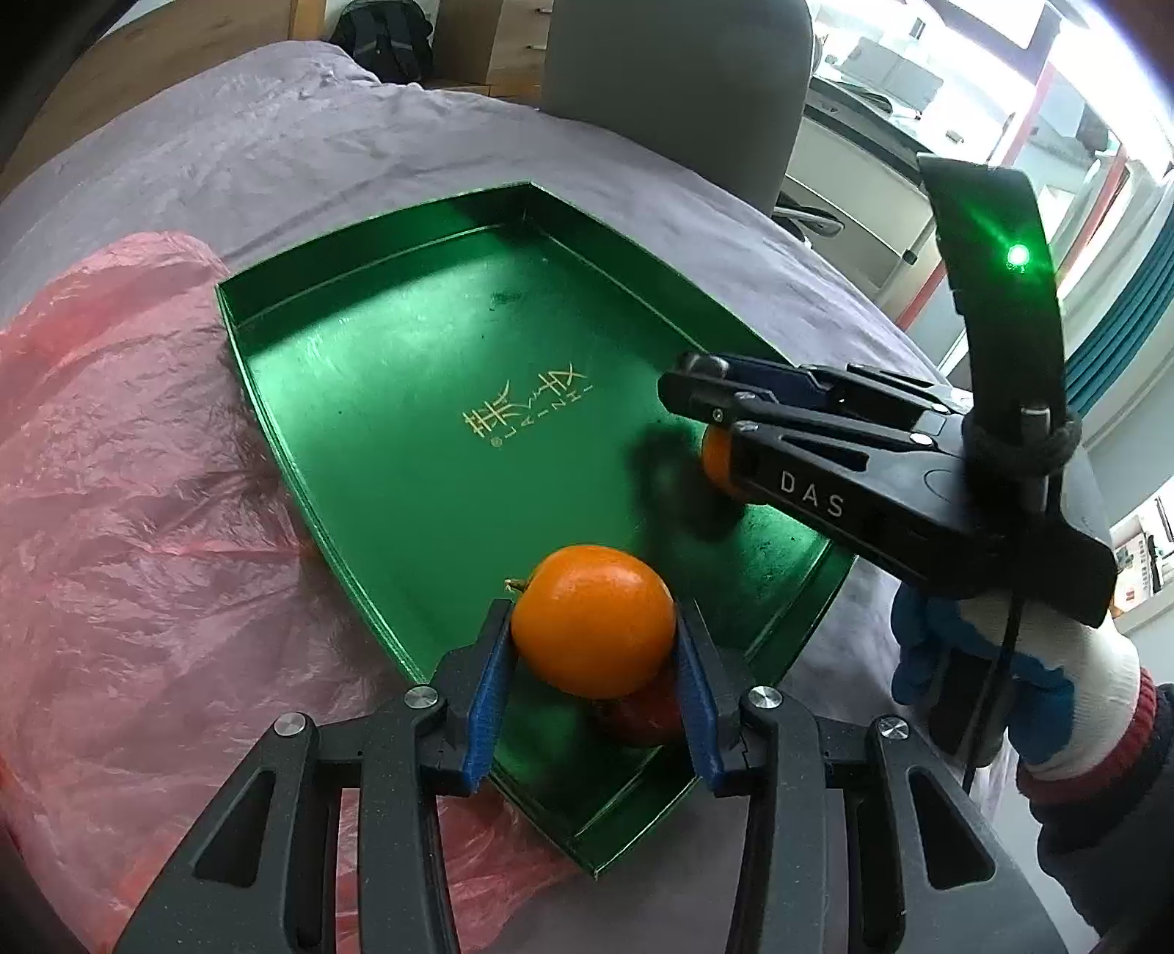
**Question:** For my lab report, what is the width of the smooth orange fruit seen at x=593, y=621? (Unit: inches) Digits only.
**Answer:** 1.5

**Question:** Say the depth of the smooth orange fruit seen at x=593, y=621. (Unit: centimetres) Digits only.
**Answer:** 9.4

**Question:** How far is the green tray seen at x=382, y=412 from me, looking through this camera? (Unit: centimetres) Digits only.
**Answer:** 17.6

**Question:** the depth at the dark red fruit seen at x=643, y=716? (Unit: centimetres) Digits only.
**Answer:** 10.9

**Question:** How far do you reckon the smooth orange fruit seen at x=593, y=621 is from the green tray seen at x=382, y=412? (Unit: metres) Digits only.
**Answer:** 0.136

